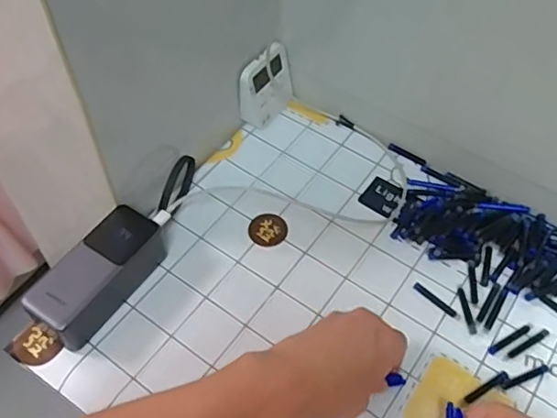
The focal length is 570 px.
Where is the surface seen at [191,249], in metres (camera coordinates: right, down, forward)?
(-0.088, 0.041, 0.580)

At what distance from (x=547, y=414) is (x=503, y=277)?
13.2 cm

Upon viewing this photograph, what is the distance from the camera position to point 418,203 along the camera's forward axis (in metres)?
0.610

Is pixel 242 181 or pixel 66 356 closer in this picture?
pixel 66 356

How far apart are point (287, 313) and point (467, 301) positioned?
0.174 m

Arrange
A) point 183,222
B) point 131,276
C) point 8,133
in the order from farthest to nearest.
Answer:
point 8,133, point 183,222, point 131,276

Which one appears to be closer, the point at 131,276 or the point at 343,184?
the point at 131,276

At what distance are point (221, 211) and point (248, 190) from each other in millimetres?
40

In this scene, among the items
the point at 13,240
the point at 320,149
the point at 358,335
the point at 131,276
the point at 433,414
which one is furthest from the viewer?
the point at 13,240

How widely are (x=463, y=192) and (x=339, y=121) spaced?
16.9 centimetres

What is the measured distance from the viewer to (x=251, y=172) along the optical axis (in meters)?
0.642

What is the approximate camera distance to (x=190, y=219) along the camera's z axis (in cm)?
59.9

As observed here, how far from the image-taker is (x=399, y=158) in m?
0.660

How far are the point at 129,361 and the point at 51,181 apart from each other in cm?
47.7

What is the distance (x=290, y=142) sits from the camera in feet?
2.208

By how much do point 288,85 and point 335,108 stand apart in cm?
6.4

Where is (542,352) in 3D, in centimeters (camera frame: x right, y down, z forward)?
(24.2, 13.1, 52.3)

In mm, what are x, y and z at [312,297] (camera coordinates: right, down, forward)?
(33, 85, 549)

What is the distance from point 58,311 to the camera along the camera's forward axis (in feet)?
1.602

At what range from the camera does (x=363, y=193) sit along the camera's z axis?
0.626 meters

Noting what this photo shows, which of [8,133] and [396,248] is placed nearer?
[396,248]

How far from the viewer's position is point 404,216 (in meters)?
0.603

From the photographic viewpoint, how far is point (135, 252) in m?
0.522
